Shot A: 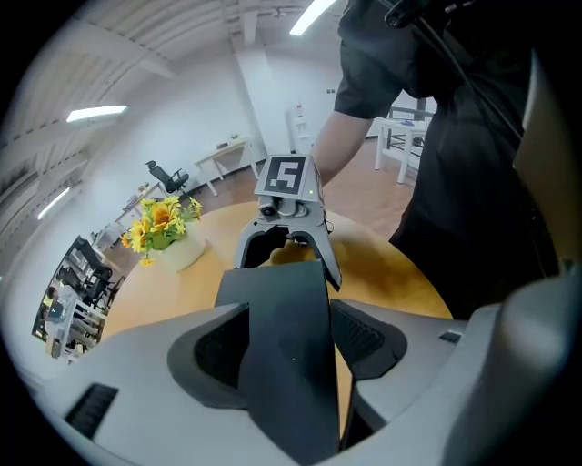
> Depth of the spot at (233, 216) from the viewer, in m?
0.42
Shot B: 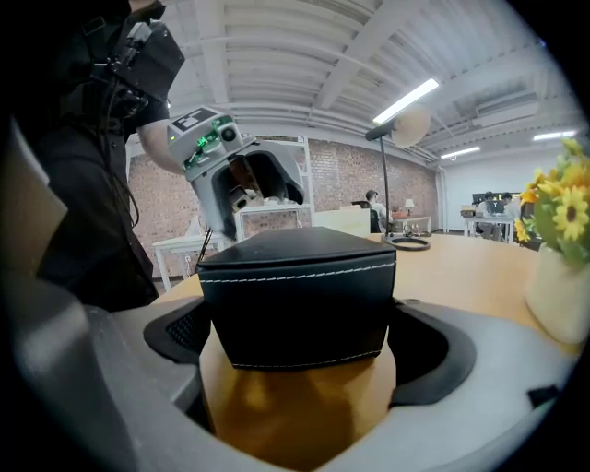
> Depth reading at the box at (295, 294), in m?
0.07
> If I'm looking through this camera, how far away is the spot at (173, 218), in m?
1.85
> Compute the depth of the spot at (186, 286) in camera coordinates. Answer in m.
0.24
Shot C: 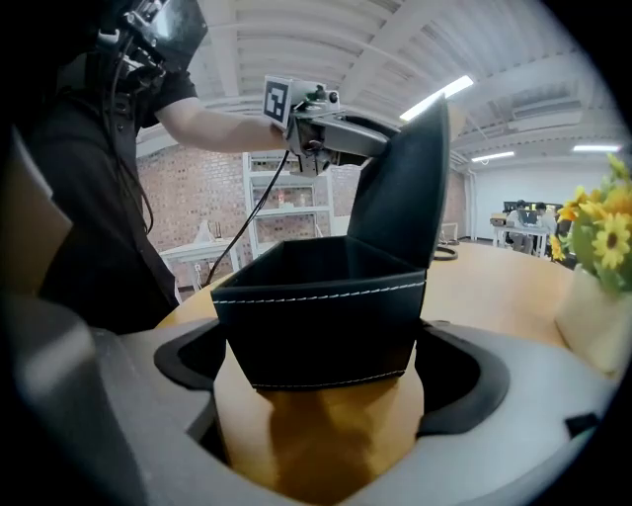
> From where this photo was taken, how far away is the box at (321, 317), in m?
0.07
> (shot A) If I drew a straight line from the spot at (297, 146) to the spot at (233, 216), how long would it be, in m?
3.02
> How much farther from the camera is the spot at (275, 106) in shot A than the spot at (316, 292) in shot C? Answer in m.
2.22
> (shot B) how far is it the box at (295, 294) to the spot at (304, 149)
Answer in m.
2.15
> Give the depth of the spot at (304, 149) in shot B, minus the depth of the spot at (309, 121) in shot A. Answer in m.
-0.83
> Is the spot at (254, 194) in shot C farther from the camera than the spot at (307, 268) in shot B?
Yes
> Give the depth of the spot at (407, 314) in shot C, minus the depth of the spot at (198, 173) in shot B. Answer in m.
-0.07
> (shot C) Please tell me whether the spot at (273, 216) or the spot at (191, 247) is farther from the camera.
spot at (273, 216)
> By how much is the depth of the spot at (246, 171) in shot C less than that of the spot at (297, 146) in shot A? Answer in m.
1.46
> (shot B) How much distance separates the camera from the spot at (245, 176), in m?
0.19
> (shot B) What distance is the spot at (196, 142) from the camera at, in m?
0.14
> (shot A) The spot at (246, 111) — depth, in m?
2.37
